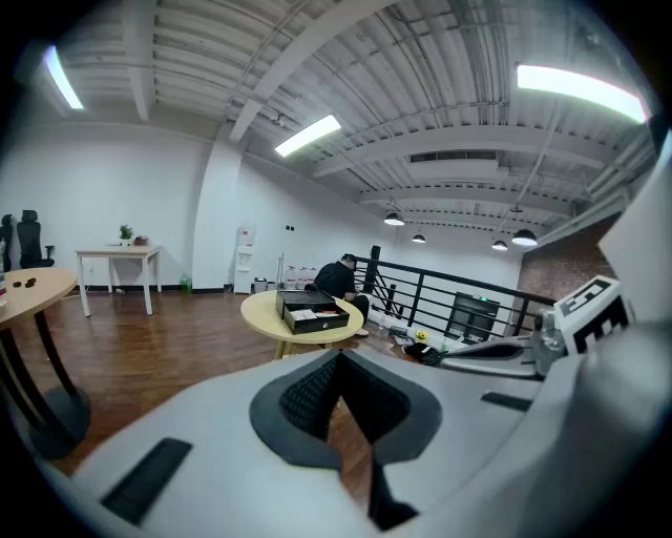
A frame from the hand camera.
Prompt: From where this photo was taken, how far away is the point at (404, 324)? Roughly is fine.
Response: 2.2 meters

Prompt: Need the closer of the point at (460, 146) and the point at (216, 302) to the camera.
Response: The point at (460, 146)

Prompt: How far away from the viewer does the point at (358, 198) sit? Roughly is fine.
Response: 4.5 meters

